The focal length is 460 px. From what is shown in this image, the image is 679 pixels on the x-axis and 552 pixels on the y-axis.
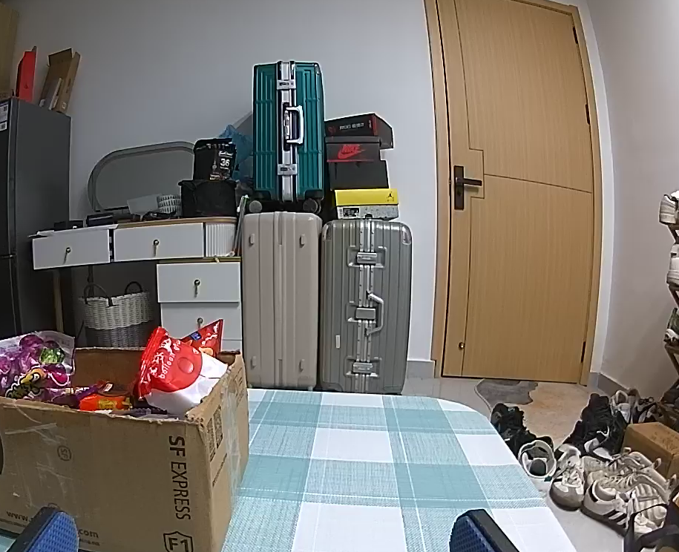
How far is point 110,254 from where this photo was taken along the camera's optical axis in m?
1.680

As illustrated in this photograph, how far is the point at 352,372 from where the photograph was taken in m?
1.732

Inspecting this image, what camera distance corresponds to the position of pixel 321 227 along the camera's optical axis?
1765 millimetres

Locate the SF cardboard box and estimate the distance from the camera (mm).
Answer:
(95, 453), 206 mm

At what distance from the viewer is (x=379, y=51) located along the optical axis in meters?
2.134

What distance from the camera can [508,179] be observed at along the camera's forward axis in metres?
2.193

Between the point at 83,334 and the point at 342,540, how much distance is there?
1980mm

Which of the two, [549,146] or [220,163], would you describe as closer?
[220,163]

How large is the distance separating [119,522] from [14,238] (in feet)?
6.470

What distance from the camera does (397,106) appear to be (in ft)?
7.077

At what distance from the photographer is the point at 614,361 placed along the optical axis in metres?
2.091

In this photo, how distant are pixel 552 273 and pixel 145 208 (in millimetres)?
2041

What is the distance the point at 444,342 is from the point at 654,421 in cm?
111.9

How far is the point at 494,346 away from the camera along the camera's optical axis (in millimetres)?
2246

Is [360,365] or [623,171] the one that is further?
[623,171]

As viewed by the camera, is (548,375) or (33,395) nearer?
(33,395)

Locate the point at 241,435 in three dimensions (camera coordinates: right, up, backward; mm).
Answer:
(-76, -125, -337)

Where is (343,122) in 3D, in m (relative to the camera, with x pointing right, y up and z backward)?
(0.038, 0.669, -1.906)
